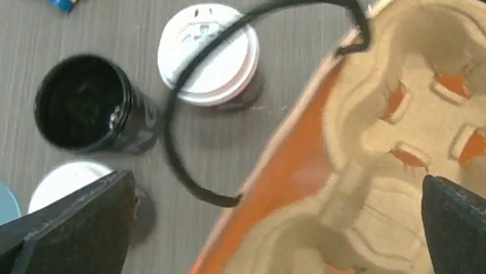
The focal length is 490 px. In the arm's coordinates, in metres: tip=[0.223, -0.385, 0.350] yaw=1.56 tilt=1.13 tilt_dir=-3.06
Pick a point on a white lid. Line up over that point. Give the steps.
White lid: pixel (75, 173)
Going straight down, the gripper lands at: (309, 201)
Gap right in the picture ≈ -0.220 m
Gap up in the picture ≈ 0.041 m
Picture right, in the arm's axes = (cos(yaw), sin(yaw)) = (cos(1.56), sin(1.56)) = (0.011, 1.000)
Picture up, in the arm's axes = (-sin(yaw), cos(yaw)) = (-1.000, 0.011)
Move = gap right × picture right + gap up × picture up = -0.220 × (0.011, 1.000) + 0.041 × (-1.000, 0.011) = (-0.043, -0.220) m
Goal = tip + move = (0.223, -0.385) + (-0.043, -0.220) = (0.180, -0.605) m
Length of the move = √((-0.043)² + (-0.220)²) = 0.224 m
Lined up already (within 0.02 m)? 0.224 ≥ 0.02, so no
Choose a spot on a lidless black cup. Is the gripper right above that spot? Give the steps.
Lidless black cup: pixel (95, 116)
Going straight down, the gripper lands at: (309, 201)
Gap right in the picture ≈ -0.248 m
Gap up in the picture ≈ 0.108 m
Picture right, in the arm's axes = (cos(yaw), sin(yaw)) = (cos(1.56), sin(1.56)) = (0.011, 1.000)
Picture up, in the arm's axes = (-sin(yaw), cos(yaw)) = (-1.000, 0.011)
Move = gap right × picture right + gap up × picture up = -0.248 × (0.011, 1.000) + 0.108 × (-1.000, 0.011) = (-0.111, -0.247) m
Goal = tip + move = (0.223, -0.385) + (-0.111, -0.247) = (0.112, -0.632) m
Length of the move = √((-0.111)² + (-0.247)²) = 0.271 m
Lined up (within 0.02 m)? 0.271 ≥ 0.02, so no
